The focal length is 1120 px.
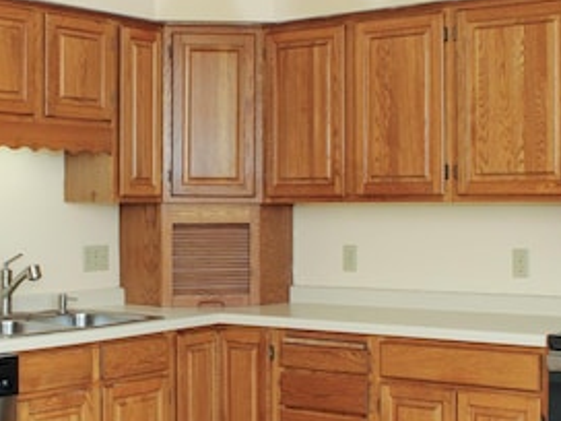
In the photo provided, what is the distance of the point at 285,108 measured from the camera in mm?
4692

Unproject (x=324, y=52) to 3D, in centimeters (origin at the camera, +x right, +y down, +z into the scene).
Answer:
(18, -64, 458)

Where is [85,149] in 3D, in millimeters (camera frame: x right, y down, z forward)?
(-762, -238, 4351)

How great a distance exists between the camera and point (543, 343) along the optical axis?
3.77 meters

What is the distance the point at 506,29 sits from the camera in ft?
13.7

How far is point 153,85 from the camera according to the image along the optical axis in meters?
4.59

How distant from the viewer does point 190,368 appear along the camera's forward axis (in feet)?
14.3

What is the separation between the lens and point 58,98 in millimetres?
4210

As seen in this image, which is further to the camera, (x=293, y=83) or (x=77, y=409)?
(x=293, y=83)

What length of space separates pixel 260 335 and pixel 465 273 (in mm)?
867

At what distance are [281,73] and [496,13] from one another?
3.12ft

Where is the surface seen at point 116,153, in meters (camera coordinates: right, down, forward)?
(-0.66, -0.23, 4.47)

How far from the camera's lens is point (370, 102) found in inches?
176

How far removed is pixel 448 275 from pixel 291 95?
0.97 meters

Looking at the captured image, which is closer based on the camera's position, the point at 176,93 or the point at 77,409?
the point at 77,409

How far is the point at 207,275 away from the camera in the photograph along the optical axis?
187 inches

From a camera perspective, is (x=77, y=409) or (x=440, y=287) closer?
(x=77, y=409)

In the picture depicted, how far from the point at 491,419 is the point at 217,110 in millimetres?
1696

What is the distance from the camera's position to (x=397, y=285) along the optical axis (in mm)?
4761

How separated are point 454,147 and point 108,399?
5.20 feet

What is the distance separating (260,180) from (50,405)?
4.68 feet
